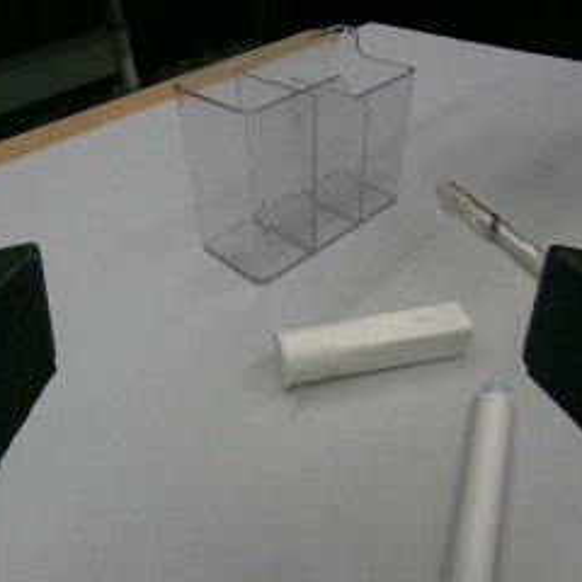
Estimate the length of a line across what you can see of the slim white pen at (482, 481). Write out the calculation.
Actual size ≈ 1.4 cm
Opposite edges: (465, 480), (504, 484)
Apparent size = √((504 − 465)² + (484 − 480)²) = 39 px
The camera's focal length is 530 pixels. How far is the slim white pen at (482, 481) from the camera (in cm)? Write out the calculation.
Depth = focal length × actual size ÷ apparent size = 530 × 1.4 ÷ 39 = 19.0 cm
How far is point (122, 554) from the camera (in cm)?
19.3
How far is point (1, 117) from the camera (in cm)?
170.1
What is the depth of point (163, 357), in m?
0.266
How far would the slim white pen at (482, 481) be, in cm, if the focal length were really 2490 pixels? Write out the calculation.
Depth = focal length × actual size ÷ apparent size = 2490 × 1.4 ÷ 39 = 89.4 cm
